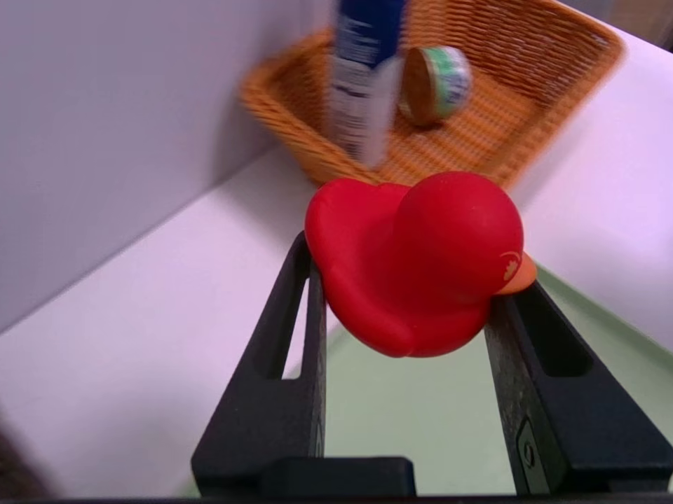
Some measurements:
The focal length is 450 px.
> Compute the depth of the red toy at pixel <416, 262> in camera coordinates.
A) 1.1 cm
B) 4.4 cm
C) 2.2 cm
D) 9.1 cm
D
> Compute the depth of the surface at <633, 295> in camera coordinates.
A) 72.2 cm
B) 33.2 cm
B
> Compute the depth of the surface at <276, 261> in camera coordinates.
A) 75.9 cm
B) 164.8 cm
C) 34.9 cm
C
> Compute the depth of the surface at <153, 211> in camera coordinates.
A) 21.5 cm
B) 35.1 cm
B
